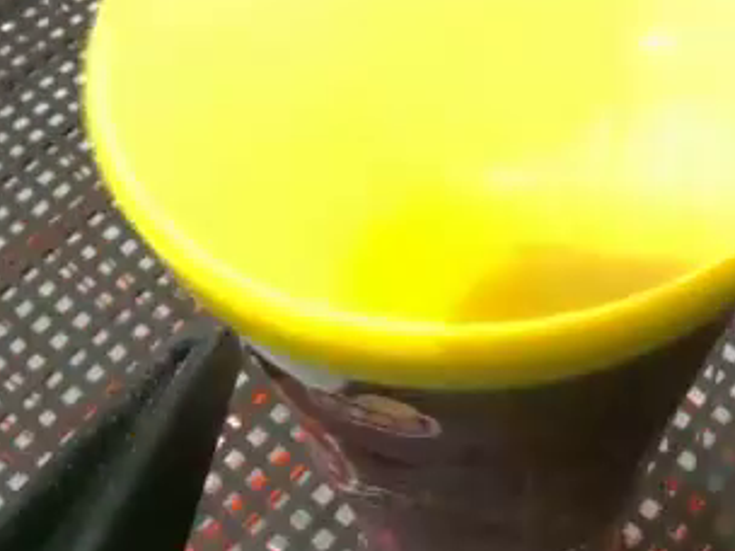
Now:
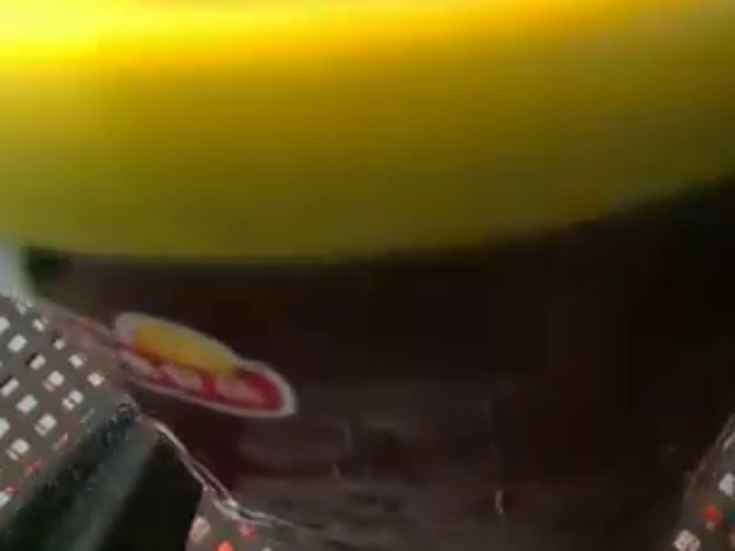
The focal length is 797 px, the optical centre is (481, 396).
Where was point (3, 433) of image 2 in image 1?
[56, 421]
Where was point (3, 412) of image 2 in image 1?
[55, 402]
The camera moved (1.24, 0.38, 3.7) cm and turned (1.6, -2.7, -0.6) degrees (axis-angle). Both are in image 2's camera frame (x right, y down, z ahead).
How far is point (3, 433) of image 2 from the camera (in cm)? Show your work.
In image 1: (56, 421)
Lens distortion: small
With the camera's turn undone = (56, 421) rotated by (-1.6, 2.7, 0.6) degrees = (102, 438)
Disparity in x = 102 - 3 = 99 px
Pixels from centre = 102 - 481 = -379 px
Depth = (focal length × move right - pixels from centre × move ahead) / disparity = (797 × 1.24 - (-379) × 3.7) / 99 = (988.28 - (-1402.3)) / 99 = 2390.58 / 99 = 24.1 cm
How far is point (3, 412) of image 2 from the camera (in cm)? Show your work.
In image 1: (55, 402)
Lens distortion: small
With the camera's turn undone = (55, 402) rotated by (-1.6, 2.7, 0.6) degrees = (102, 420)
Disparity in x = 102 - 3 = 99 px
Pixels from centre = 102 - 481 = -379 px
Depth = (focal length × move right - pixels from centre × move ahead) / disparity = (797 × 1.24 - (-379) × 3.7) / 99 = (988.28 - (-1402.3)) / 99 = 2390.58 / 99 = 24.1 cm
